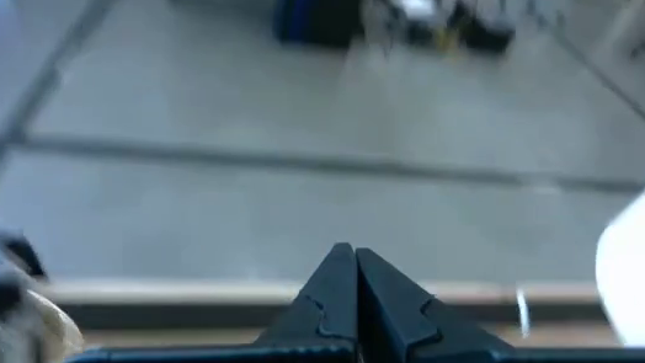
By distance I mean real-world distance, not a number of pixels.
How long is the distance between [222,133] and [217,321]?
1516 millimetres

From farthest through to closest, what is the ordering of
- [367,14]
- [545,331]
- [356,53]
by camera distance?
1. [367,14]
2. [356,53]
3. [545,331]

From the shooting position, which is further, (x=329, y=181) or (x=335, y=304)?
(x=329, y=181)

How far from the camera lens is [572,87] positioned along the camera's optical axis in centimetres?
289.6

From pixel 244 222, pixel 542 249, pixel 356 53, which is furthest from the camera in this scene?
pixel 356 53

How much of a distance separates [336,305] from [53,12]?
272.4cm

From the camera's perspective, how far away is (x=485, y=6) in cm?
316.3

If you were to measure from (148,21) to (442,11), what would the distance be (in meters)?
2.021

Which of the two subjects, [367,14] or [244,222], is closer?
[244,222]

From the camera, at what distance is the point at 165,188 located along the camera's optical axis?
57.35 inches

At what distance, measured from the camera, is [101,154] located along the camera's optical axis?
1.516m

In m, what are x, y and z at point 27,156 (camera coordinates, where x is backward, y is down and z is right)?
(-1.434, -0.089, -1.070)

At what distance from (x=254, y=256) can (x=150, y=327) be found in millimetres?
1056

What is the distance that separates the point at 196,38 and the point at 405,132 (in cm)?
128.3

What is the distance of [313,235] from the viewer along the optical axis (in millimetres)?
1446

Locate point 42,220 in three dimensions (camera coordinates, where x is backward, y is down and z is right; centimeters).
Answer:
(-126.3, 12.6, -89.9)

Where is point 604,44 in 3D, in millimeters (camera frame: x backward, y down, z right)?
(-3677, -1258, 2601)

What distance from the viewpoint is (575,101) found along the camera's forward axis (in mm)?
2738

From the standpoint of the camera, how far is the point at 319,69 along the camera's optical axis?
7.544 feet

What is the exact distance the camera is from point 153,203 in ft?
4.592

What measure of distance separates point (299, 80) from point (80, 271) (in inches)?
55.92

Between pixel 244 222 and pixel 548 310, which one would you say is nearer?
pixel 548 310

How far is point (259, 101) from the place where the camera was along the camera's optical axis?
196.4cm
